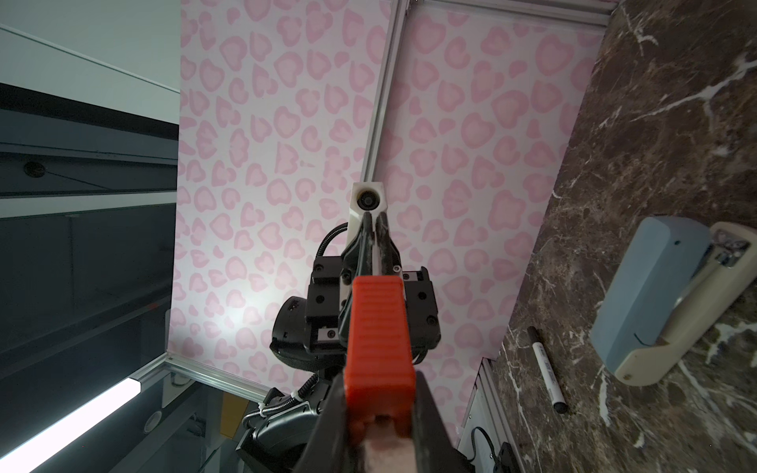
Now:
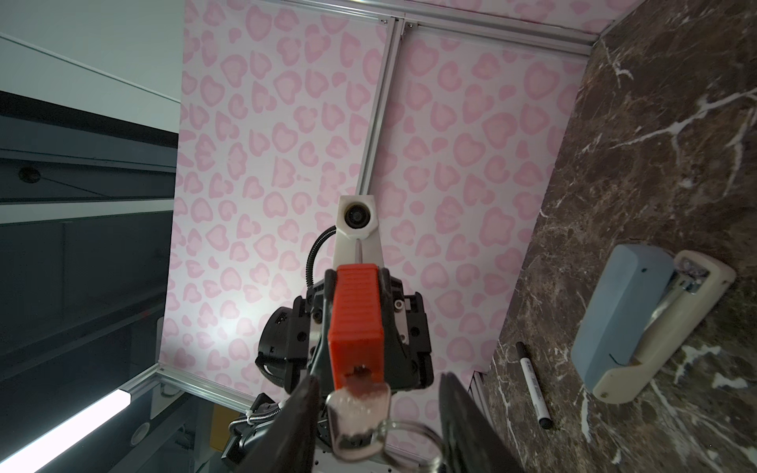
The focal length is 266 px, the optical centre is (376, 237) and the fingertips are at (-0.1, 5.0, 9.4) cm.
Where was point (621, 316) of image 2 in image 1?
[649, 293]
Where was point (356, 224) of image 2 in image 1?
[367, 207]
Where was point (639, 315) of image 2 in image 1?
[669, 292]
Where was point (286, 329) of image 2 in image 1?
[299, 315]
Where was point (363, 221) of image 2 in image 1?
[373, 205]
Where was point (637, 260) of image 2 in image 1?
[669, 232]
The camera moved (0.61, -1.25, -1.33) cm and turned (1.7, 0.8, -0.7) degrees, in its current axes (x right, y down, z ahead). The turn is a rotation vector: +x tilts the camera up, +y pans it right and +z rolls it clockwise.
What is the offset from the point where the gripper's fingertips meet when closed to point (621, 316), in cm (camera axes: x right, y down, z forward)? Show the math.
Same point in image 1: (649, 293)
Lens distortion: small
Corrected for the turn = (649, 293) rotated by (-1.7, -0.8, 0.7) degrees = (643, 304)
Disparity in x = 643 − 621 = 22 px
Pixels from centre = 643 − 376 = 267 px
Depth = (focal length × move right − pixels from centre × move ahead) ÷ disparity = (266 × 0.61 − 267 × (-1.33)) ÷ 22 = (162.26 − (-355.11)) ÷ 22 = 517.37 ÷ 22 = 23.5 cm
Right of the camera ≈ 21.7 cm
Down from the camera ≈ 6.6 cm
From the fingertips = (right, down, depth) − fingertips = (21.7, 6.6, 23.5) − (-0.1, 5.0, 9.4) = (21.8, 1.6, 14.1) cm
If I closed now, would that point be between the fingertips? no
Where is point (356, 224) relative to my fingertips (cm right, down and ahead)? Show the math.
Same point in image 1: (367, 207)
Lens distortion: small
Corrected for the turn = (367, 207) rotated by (-1.7, -0.8, 0.7) degrees = (364, 215)
Disparity in y = 215 − 224 = -9 px, too small to triangulate
Depth by eye ≈ 22.3 cm
Right of the camera = (x − centre x) × depth ÷ focal length = (356 − 376) × 22.3 ÷ 266 = -1.7 cm
Down from the camera = (y − centre y) × depth ÷ focal length = (224 − 237) × 22.3 ÷ 266 = -1.1 cm
From the fingertips = (right, down, depth) − fingertips = (-1.7, -1.1, 22.3) − (-0.1, 5.0, 9.4) = (-1.6, -6.1, 12.9) cm
If I closed now, would that point be between the fingertips? no
